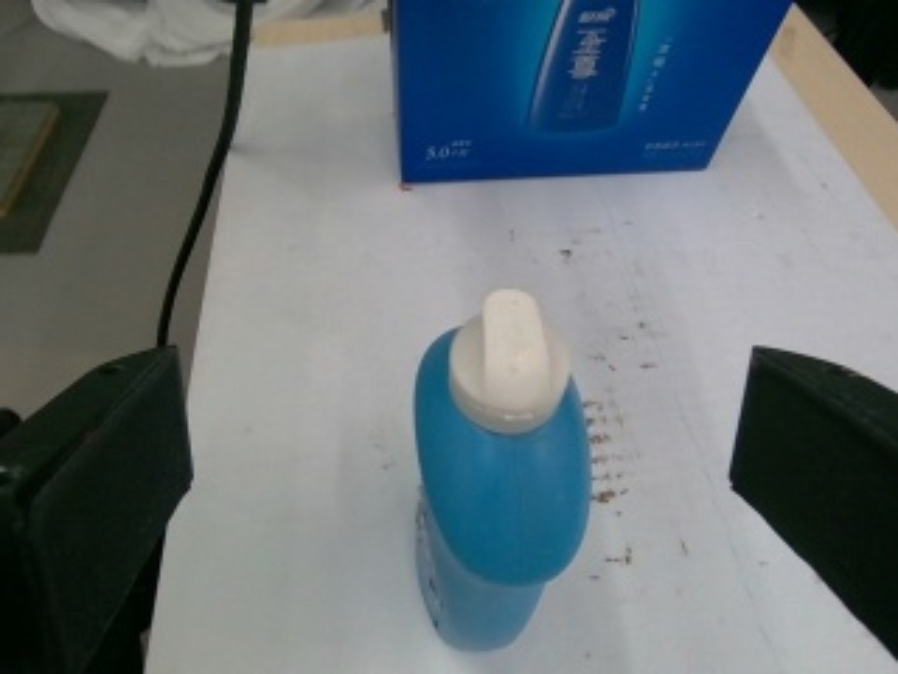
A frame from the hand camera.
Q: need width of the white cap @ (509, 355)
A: 32 millimeters wide.
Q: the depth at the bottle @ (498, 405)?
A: Around 158 millimeters.
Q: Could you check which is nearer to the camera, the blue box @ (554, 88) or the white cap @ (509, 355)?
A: Should be the white cap.
